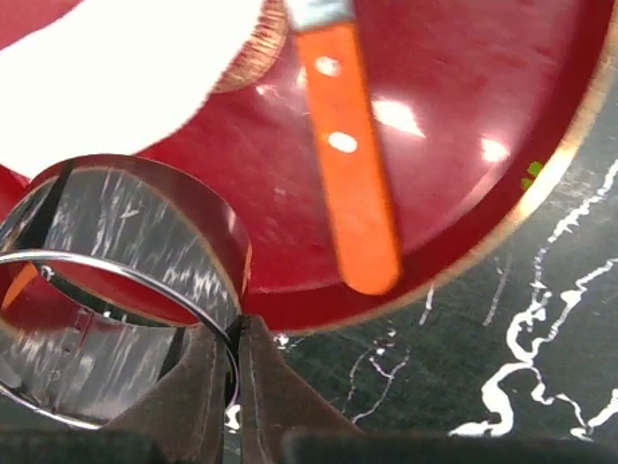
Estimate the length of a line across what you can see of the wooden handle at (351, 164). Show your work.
True span: about 11.3 cm
Edges: (325, 28), (377, 294)
Span in the image = sqrt((377 - 325)^2 + (294 - 28)^2) = 271 px
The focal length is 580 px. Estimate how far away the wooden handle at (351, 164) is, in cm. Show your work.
Depth = focal length * true span / span in the image = 580 * 11.3 / 271 = 24.2 cm
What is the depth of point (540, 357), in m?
0.278
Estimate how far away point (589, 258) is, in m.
0.249
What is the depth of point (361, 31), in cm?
22.7
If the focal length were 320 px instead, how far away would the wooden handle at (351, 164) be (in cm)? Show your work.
Depth = focal length * true span / span in the image = 320 * 11.3 / 271 = 13.3 cm
